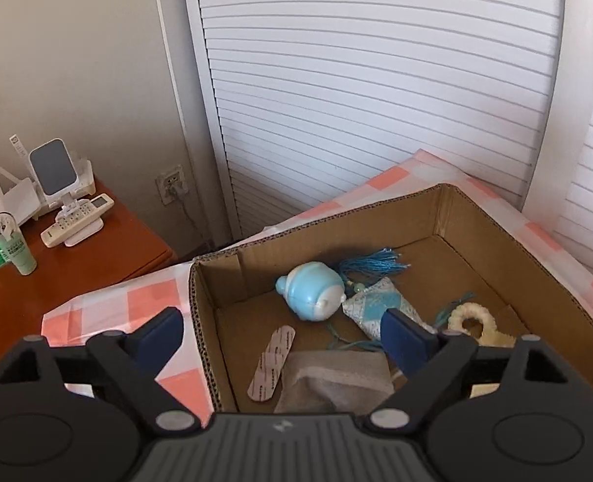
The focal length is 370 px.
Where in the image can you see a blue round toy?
(311, 297)

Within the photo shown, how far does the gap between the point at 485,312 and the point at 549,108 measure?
0.828 feet

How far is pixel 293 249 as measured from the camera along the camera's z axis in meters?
0.309

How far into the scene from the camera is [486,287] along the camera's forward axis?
31.0 cm

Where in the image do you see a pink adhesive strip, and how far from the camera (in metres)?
[270, 363], 0.272 metres

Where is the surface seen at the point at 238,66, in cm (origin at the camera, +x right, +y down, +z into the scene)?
(-11.9, -36.5, 70.2)

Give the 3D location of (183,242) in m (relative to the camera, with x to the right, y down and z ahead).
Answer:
(-0.332, 0.005, 1.043)

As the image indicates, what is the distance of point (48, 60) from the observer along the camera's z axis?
0.539m

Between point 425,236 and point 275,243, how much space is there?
168 millimetres

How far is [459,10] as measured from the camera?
1.157 feet

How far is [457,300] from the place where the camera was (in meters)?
0.305

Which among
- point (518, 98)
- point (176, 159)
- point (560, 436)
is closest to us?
point (560, 436)

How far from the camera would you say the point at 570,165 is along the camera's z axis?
0.331m

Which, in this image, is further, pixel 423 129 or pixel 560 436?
pixel 423 129

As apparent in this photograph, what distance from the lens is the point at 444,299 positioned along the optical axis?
0.307m

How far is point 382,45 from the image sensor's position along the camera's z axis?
0.463 m

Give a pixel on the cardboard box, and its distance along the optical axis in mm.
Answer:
(531, 260), 249 mm

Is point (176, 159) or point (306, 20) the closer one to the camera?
point (306, 20)

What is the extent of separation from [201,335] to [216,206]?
855 mm

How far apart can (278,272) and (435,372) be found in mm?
244
